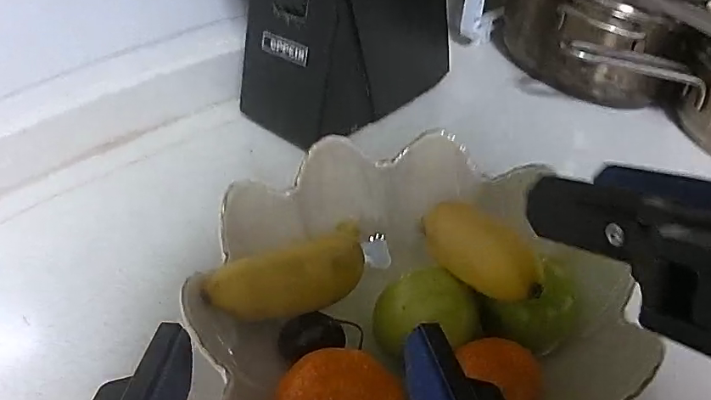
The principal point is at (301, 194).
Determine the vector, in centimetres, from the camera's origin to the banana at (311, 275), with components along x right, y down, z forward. [0.5, 3.1, 21.8]
